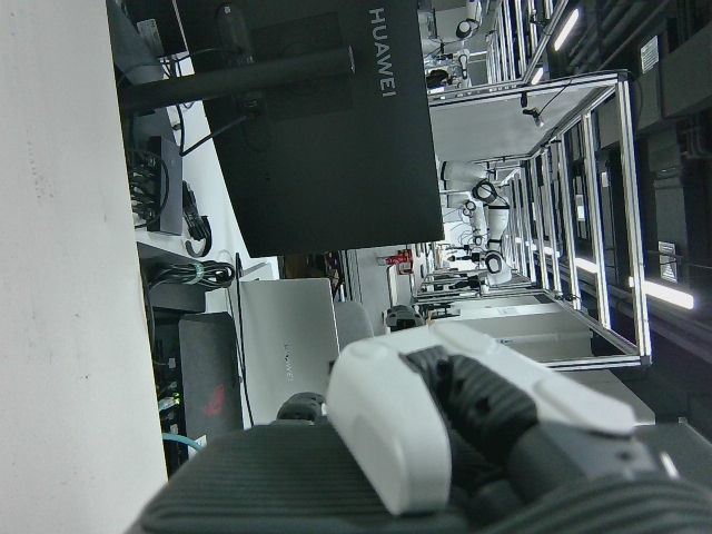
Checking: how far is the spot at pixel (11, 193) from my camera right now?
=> Depth: 17.2 inches.
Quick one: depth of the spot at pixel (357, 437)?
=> 3.6 inches.
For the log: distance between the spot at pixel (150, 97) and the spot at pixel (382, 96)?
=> approx 11.9 inches
